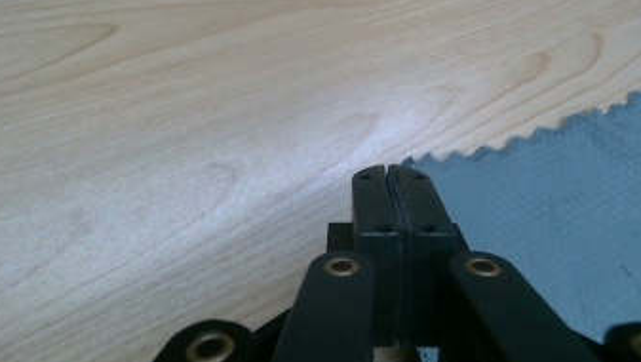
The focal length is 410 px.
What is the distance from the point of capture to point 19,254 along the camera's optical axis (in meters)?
0.113

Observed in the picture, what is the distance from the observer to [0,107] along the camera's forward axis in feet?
0.418

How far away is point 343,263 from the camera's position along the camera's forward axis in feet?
0.247

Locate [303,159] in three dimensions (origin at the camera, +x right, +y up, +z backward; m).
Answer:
(-0.005, 0.007, -0.134)

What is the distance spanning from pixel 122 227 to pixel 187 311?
0.030 m

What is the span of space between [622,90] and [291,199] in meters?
0.147

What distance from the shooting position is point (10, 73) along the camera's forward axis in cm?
13.2

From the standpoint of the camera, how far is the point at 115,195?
122 mm

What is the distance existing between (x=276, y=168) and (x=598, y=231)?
0.113 meters

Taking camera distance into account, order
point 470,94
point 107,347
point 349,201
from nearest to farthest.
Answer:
point 107,347 < point 349,201 < point 470,94

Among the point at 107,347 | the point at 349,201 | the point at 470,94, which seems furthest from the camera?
the point at 470,94

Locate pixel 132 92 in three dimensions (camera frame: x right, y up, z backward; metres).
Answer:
(-0.060, 0.028, -0.135)

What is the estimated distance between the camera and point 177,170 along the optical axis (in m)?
0.127

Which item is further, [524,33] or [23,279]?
[524,33]

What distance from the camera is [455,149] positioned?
142 mm

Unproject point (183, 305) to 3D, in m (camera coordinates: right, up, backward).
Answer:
(-0.036, -0.033, -0.113)

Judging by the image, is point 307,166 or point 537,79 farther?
point 537,79

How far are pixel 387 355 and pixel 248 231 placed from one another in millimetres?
52

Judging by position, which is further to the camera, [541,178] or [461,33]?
[461,33]

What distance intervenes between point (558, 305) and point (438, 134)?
66mm

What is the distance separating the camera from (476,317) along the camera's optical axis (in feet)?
0.201

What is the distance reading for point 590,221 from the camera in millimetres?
139

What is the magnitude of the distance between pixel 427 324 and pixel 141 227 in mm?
82
